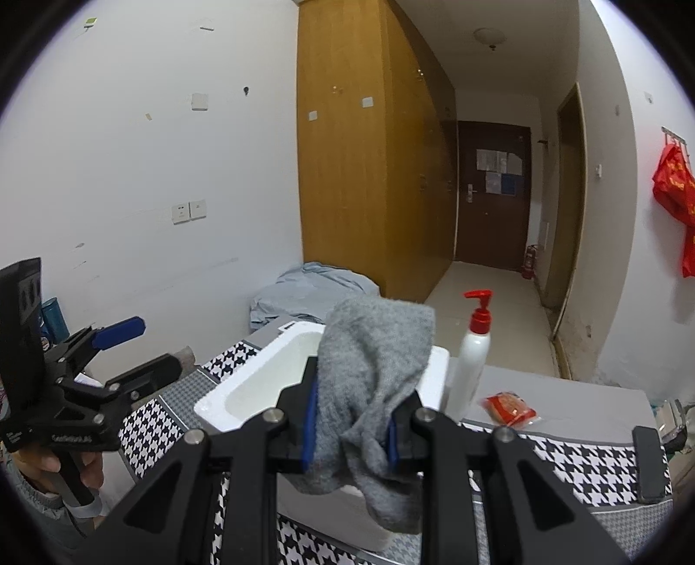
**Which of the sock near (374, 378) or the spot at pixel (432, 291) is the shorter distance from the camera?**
the sock near (374, 378)

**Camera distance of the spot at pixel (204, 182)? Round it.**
1.0 meters

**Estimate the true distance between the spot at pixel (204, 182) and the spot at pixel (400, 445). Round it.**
1.2 meters

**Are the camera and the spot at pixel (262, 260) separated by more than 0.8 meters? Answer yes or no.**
yes

